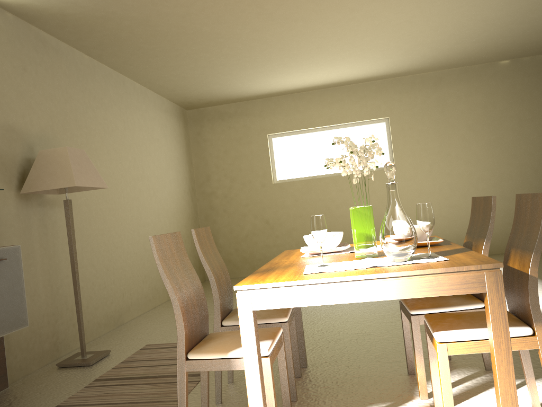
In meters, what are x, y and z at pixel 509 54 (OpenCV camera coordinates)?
(3.58, -2.23, 7.04)

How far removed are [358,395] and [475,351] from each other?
88cm

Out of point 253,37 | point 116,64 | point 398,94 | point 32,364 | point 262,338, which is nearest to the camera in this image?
point 262,338

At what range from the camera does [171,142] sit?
733cm

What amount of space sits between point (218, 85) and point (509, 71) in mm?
4506

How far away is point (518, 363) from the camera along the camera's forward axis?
2805 mm

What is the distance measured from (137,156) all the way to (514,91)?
18.9 ft

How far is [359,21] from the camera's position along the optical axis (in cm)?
507

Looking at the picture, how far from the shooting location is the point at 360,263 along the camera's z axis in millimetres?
2081

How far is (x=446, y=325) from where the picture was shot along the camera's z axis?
2.07m

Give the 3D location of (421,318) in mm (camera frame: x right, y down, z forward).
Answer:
(787, 601, 2460)

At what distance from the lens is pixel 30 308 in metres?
3.83

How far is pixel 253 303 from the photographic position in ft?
6.05

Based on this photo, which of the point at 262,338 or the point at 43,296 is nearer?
the point at 262,338

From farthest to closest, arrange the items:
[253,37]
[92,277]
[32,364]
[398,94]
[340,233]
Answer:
[398,94]
[253,37]
[92,277]
[32,364]
[340,233]

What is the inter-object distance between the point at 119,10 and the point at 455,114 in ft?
17.7

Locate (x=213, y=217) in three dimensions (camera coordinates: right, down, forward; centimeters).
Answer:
(-101, 23, 815)

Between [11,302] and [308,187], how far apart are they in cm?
537

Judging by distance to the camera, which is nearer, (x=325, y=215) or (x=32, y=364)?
(x=32, y=364)

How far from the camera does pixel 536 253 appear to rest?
1906mm

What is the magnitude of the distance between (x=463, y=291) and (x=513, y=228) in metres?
0.72

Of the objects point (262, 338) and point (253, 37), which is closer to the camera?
point (262, 338)

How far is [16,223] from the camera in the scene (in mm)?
3782
